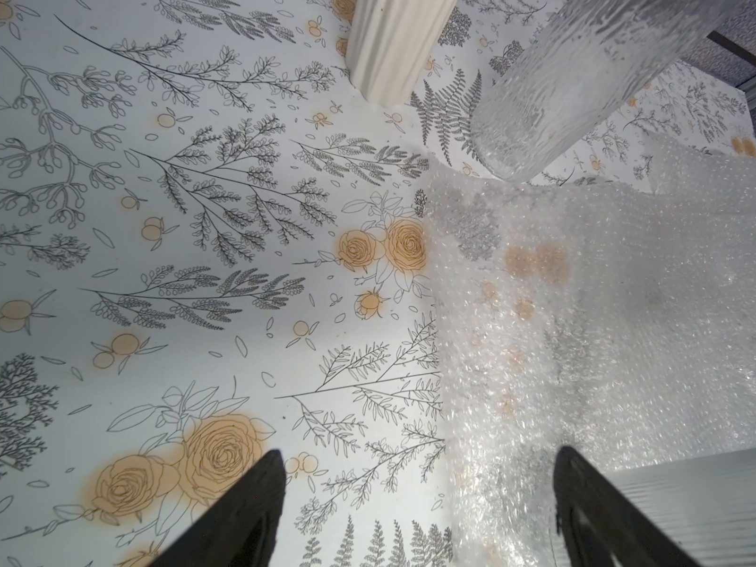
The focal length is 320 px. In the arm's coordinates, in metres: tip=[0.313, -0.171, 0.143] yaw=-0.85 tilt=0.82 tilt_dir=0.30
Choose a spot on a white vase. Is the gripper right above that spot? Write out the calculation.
White vase: at (397, 28)
Where the gripper would land: (338, 415)
Offset right in the picture ≈ 0.011 m
Offset up in the picture ≈ 0.218 m
Picture right, in the arm's axes = (cos(yaw), sin(yaw)) = (cos(-0.85), sin(-0.85)) = (0.660, -0.751)
Picture up, in the arm's axes = (-sin(yaw), cos(yaw)) = (0.751, 0.660)
Move = offset right · picture right + offset up · picture up = 0.011 · (0.660, -0.751) + 0.218 · (0.751, 0.660) = (0.171, 0.136) m
New position = tip + move = (0.313, -0.171) + (0.171, 0.136) = (0.484, -0.035) m
Distance to move = √(0.171² + 0.136²) = 0.218 m
Lined up (within 0.02 m)? 0.218 ≥ 0.02, so no
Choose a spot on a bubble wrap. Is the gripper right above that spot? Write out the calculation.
Bubble wrap: at (630, 312)
Where the gripper would land: (338, 415)
Offset right in the picture ≈ 0.291 m
Offset up in the picture ≈ 0.080 m
Picture right, in the arm's axes = (cos(yaw), sin(yaw)) = (cos(-0.85), sin(-0.85)) = (0.660, -0.751)
Picture up, in the arm's axes = (-sin(yaw), cos(yaw)) = (0.751, 0.660)
Move = offset right · picture right + offset up · picture up = 0.291 · (0.660, -0.751) + 0.080 · (0.751, 0.660) = (0.252, -0.166) m
New position = tip + move = (0.313, -0.171) + (0.252, -0.166) = (0.565, -0.337) m
Distance to move = √(0.252² + (-0.166)²) = 0.302 m
Lined up (within 0.02 m)? 0.302 ≥ 0.02, so no
